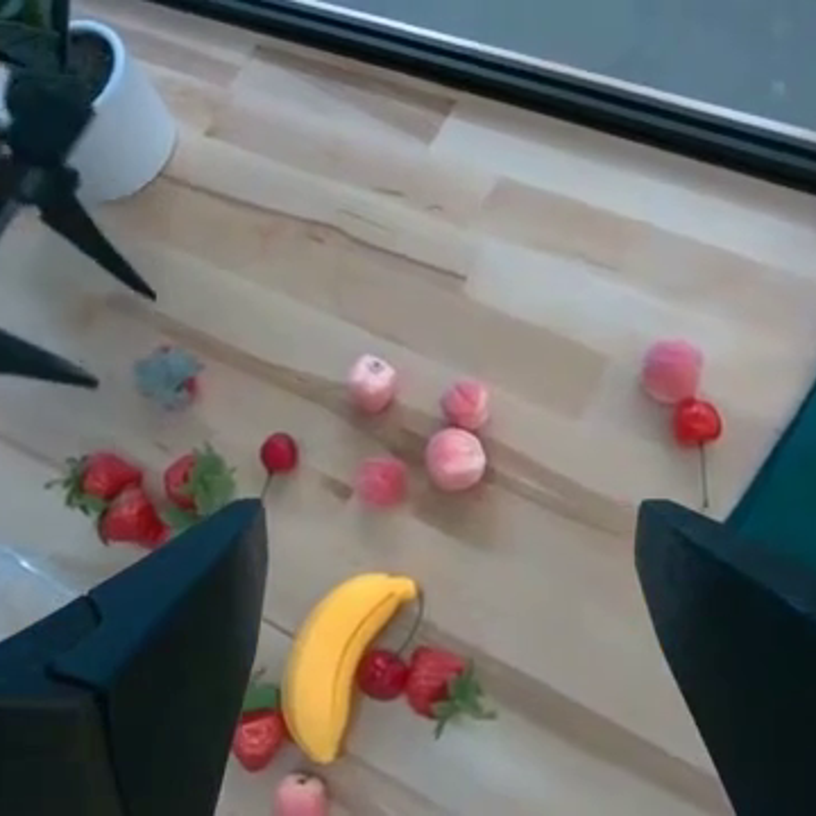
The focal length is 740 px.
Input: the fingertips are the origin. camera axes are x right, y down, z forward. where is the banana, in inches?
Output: (-1.4, 3.3, 10.2)
